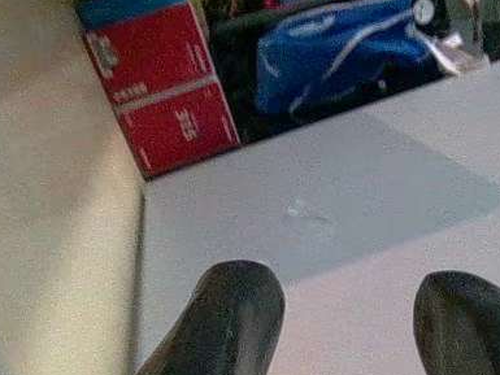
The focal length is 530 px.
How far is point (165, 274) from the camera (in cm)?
46.6
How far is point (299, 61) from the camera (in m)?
0.79
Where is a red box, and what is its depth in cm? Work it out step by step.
Location: (174, 127)
Endpoints: (166, 92), (190, 162)
Apparent span = √((190 − 166)² + (162 − 92)²) = 74 px
Actual span ≈ 9.9 cm
Distance from the camera = focal length × actual span ÷ apparent span = 530 × 9.9 ÷ 74 = 70.9 cm
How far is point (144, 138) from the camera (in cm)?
71.4
